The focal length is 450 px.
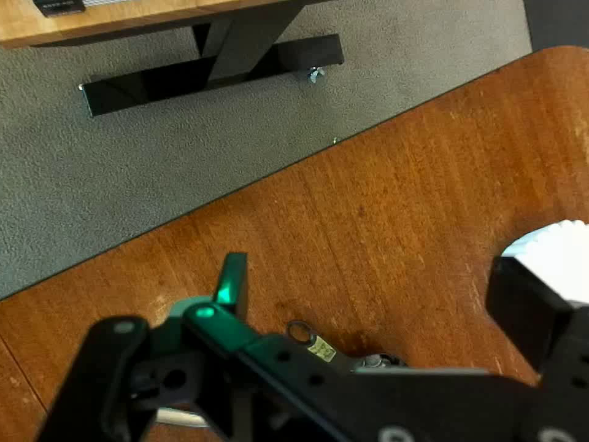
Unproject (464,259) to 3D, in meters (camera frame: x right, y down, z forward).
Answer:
(0.195, 0.045, 0.526)

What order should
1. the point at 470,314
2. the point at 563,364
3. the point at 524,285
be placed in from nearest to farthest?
the point at 563,364
the point at 524,285
the point at 470,314

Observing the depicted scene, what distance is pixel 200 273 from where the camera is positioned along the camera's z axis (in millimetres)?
444

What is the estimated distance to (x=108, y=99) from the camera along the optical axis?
108.3cm

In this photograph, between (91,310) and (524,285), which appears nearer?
(524,285)

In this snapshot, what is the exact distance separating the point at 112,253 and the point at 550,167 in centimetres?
49.9

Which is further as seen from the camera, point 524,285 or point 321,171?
point 321,171

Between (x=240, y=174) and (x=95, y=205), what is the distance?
38.4cm

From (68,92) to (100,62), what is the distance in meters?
0.11

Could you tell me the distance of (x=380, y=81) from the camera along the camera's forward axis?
1.33m

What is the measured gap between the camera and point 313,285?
18.82 inches

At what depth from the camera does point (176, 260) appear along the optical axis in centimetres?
43.6

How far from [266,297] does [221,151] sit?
811 millimetres

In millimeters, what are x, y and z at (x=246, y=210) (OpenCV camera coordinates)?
(-48, -10, 451)

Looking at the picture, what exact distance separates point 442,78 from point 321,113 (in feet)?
1.33

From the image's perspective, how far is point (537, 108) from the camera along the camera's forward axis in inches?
20.89

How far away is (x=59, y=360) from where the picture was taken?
415 millimetres

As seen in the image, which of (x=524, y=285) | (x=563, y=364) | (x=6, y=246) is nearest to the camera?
(x=563, y=364)

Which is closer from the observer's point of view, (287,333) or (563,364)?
(563,364)

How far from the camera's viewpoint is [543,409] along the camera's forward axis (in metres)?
0.08

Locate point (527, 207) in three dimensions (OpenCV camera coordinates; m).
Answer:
(0.275, -0.016, 0.542)

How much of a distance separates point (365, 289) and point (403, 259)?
5.5 cm

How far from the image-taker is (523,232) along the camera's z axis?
54.3 cm
